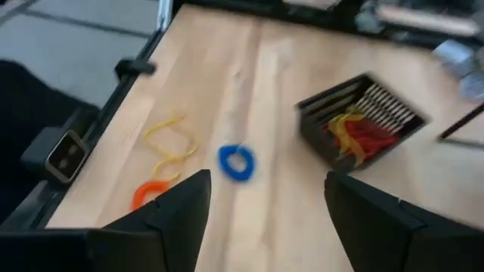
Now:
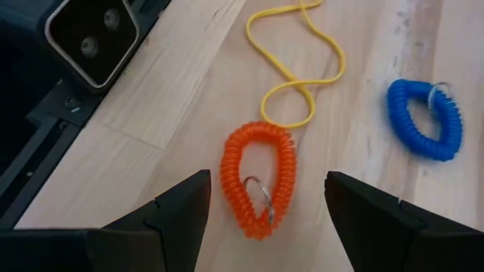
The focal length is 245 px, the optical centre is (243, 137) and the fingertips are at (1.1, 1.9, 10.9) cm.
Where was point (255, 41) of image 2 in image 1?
[150, 142]
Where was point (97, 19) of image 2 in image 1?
[66, 150]
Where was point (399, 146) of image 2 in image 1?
[226, 178]
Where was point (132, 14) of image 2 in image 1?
[83, 144]
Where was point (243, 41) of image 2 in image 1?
[144, 143]
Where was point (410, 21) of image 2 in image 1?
[232, 116]
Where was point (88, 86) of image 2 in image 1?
[62, 182]
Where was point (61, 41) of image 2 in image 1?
[53, 163]
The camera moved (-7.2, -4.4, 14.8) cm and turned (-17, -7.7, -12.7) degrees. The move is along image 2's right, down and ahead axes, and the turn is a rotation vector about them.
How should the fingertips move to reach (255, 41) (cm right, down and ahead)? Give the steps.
Match in image 1: (150, 142)
Lens distortion: small
With the camera's turn undone = (150, 142) rotated by (17, 7.7, 12.7) degrees = (192, 52)
Shift in x = 192 − 255 = -63 px
Pixels from centre = 192 − 243 = -51 px
Depth = (focal length × move right − pixels from centre × move ahead) / shift = (245 × (-7.2) − (-51) × 14.8) / (-63) = (-1764 − (-754.8)) / (-63) = -1009.2 / (-63) = 16.0 cm
Right of the camera = (x − centre x) × depth / focal length = (255 − 243) × 16.0 / 245 = 0.8 cm
Down from the camera = (y − centre y) × depth / focal length = (41 − 137) × 16.0 / 245 = -6.3 cm
From the fingertips = (right, down, depth) − fingertips = (0.8, -6.3, 16.0) − (1.1, 1.9, 10.9) = (-0.3, -8.2, 5.1) cm
Would closing now pinch that exact spot? no
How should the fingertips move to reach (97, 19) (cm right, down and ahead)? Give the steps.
Match in image 1: (66, 150)
Lens distortion: small, but the shift is too small to rely on once the turn is undone
Estimated depth ≈ 10.8 cm
Right of the camera = (x − centre x) × depth / focal length = (97 − 243) × 10.8 / 245 = -6.4 cm
Down from the camera = (y − centre y) × depth / focal length = (19 − 137) × 10.8 / 245 = -5.2 cm
From the fingertips = (right, down, depth) − fingertips = (-6.4, -5.2, 10.8) − (1.1, 1.9, 10.9) = (-7.5, -7.1, -0.1) cm
Would closing now pinch that exact spot? no
